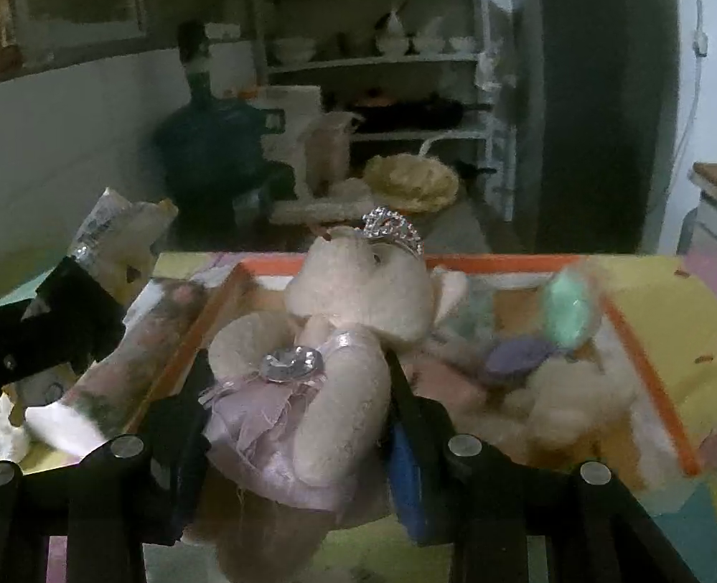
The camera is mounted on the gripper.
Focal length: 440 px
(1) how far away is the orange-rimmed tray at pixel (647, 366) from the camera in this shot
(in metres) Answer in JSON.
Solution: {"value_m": 0.231}
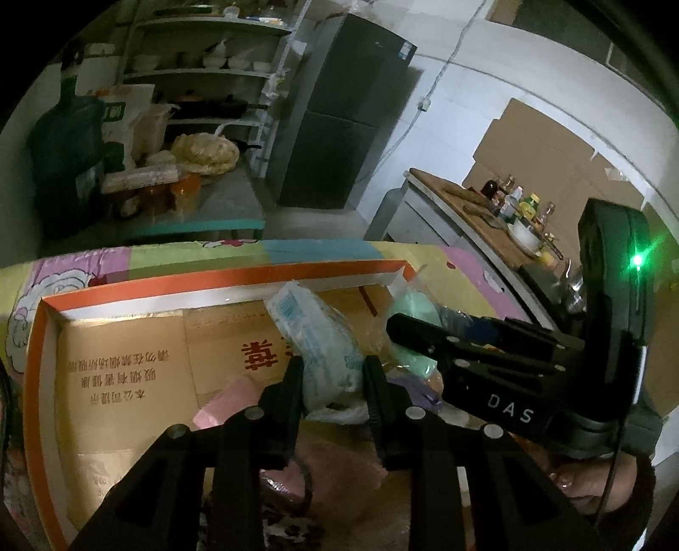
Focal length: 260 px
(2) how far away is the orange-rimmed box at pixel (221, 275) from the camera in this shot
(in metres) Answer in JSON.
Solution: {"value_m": 0.157}
